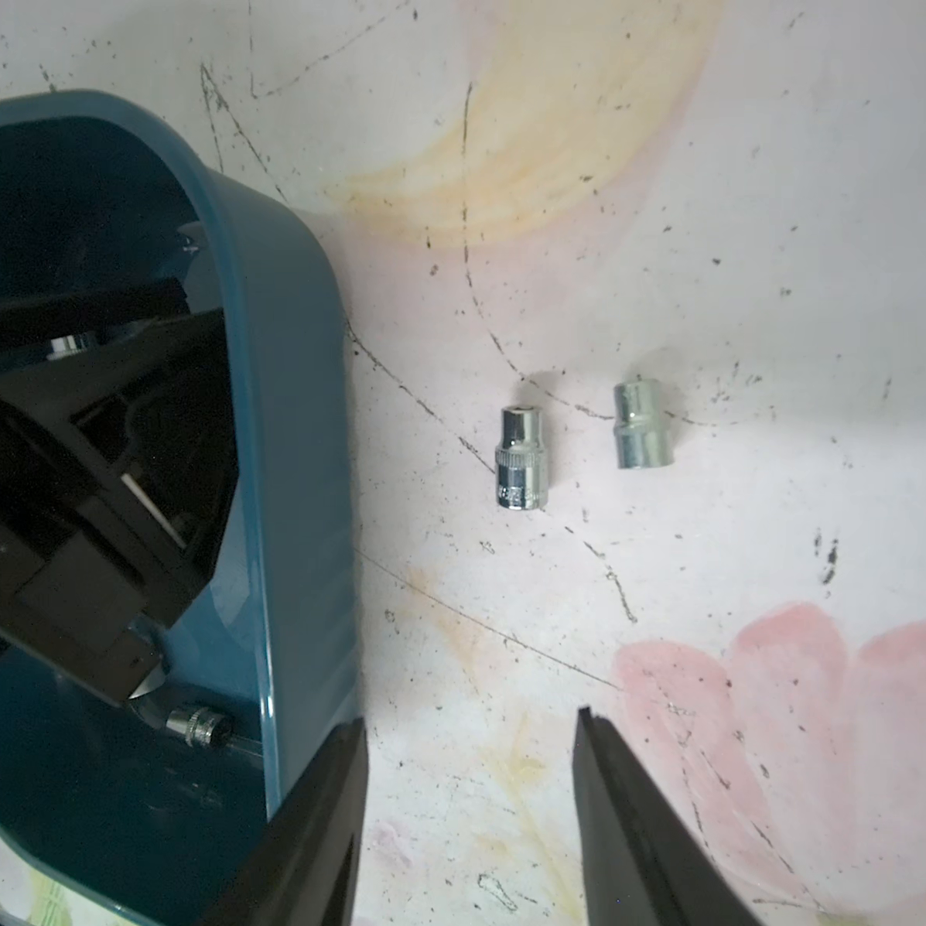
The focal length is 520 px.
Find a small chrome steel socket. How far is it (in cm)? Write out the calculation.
Location: (521, 456)
Endpoints: (521, 406), (521, 509)
Apparent size = 509 - 406 = 103 px
True size ≈ 2.9 cm
Depth = focal length * true size / apparent size = 520 * 2.9 / 103 = 14.6 cm
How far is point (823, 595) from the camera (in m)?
0.15
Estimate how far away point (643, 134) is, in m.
0.14
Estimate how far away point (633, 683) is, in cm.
17.6
